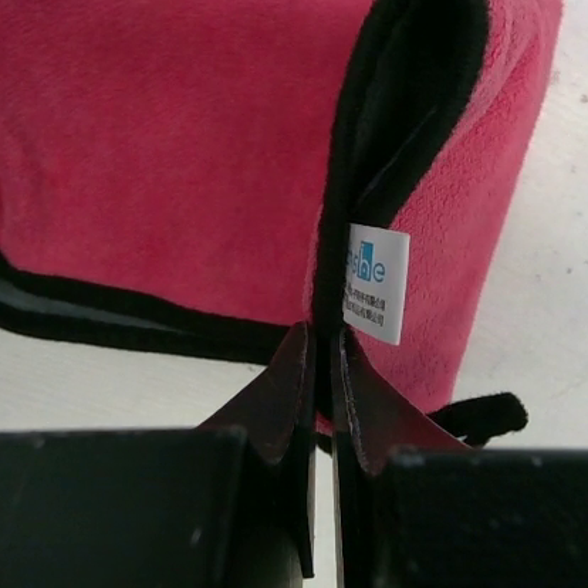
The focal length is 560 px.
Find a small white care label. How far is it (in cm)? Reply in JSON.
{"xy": [379, 250], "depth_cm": 11.7}
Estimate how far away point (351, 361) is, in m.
0.114
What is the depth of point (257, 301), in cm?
21.7
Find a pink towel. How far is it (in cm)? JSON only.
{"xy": [134, 77], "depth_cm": 18.0}
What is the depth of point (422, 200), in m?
0.158
